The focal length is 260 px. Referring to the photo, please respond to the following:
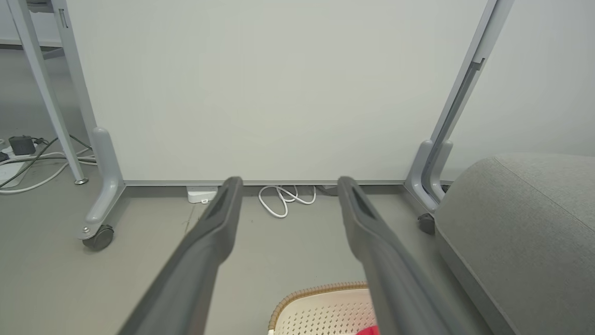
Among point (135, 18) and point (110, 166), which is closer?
point (135, 18)

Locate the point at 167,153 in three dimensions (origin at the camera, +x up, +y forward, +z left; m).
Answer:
(0.039, 0.705, 0.363)

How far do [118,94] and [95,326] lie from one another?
1.663 ft

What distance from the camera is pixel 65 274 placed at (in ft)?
1.808

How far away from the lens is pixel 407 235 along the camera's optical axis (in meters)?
0.784

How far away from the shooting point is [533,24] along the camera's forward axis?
0.650 metres

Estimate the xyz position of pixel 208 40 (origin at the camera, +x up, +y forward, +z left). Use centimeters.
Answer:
(28.8, 56.7, 20.2)

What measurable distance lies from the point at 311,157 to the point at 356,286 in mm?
424

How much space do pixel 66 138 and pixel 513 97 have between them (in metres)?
1.399

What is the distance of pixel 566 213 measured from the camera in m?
0.393

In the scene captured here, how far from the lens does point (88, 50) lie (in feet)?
1.764

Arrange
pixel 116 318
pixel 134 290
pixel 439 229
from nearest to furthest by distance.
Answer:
pixel 116 318
pixel 134 290
pixel 439 229

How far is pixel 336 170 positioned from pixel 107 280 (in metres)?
0.665

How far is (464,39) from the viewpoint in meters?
0.655

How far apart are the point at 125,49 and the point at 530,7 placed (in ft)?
3.323

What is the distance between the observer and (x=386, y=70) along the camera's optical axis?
2.198ft

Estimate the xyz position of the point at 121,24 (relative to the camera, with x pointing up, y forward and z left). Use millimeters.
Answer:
(305, 522, 375)

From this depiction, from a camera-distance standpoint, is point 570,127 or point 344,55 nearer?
point 344,55

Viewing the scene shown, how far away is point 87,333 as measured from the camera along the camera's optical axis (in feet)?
1.519

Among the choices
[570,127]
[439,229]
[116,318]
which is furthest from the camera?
[570,127]

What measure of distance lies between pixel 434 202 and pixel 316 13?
661 mm

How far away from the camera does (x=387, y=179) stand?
2.923 ft

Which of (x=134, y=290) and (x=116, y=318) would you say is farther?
(x=134, y=290)
